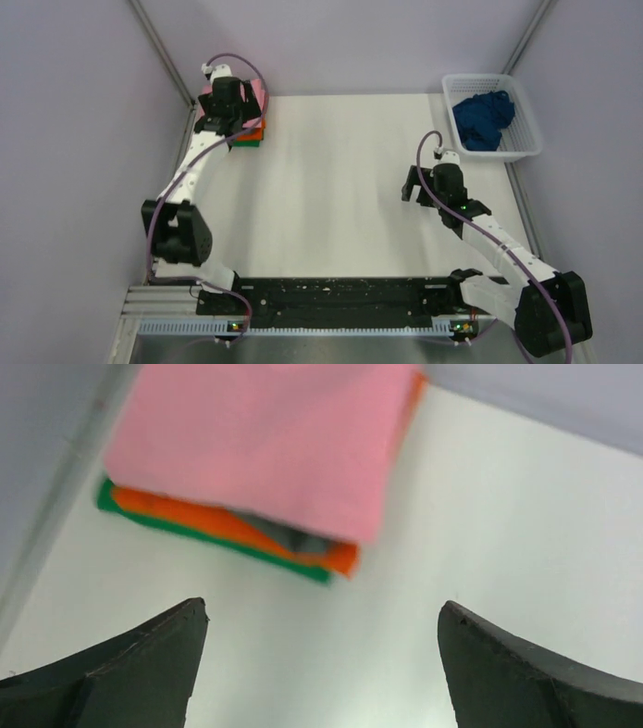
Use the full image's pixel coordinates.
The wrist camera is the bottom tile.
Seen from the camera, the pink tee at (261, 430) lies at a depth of 33.1 cm.
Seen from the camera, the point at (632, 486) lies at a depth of 42.2 cm.
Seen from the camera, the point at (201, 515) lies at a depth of 34.0 cm.
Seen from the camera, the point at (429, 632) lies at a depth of 37.7 cm.
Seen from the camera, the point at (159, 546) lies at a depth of 38.3 cm.
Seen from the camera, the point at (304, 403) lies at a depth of 33.4 cm.
